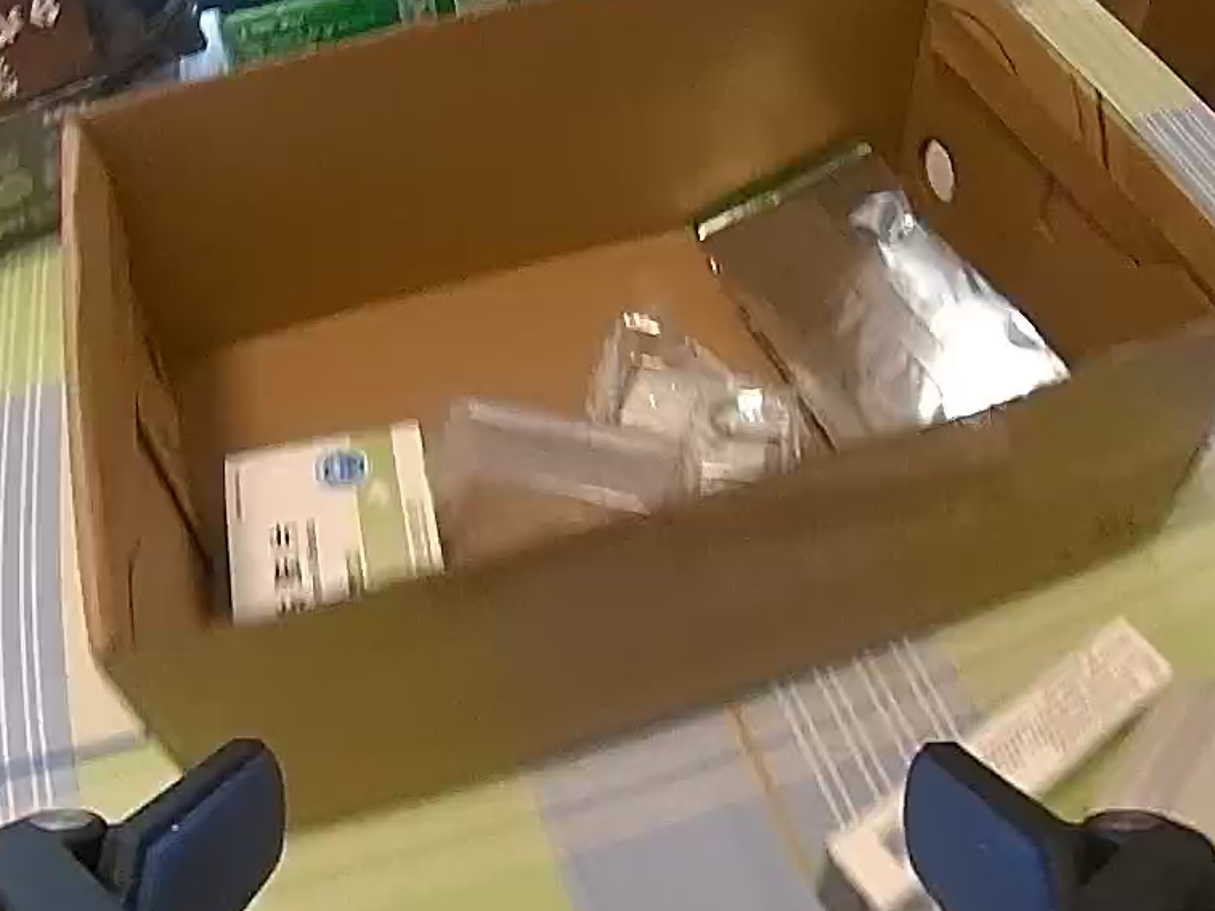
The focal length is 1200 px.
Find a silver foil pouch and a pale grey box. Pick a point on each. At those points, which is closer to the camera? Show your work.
Silver foil pouch: pixel (880, 307), depth ≈ 41.4 cm
Pale grey box: pixel (1209, 780), depth ≈ 31.0 cm
Compare the depths: 31.0 < 41.4
Answer: pale grey box
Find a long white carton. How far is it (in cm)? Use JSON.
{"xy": [1064, 716], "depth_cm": 33.6}
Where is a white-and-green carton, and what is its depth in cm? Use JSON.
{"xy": [334, 523], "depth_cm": 39.4}
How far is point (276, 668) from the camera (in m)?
0.273
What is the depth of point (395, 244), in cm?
46.0
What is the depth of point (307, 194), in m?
0.425
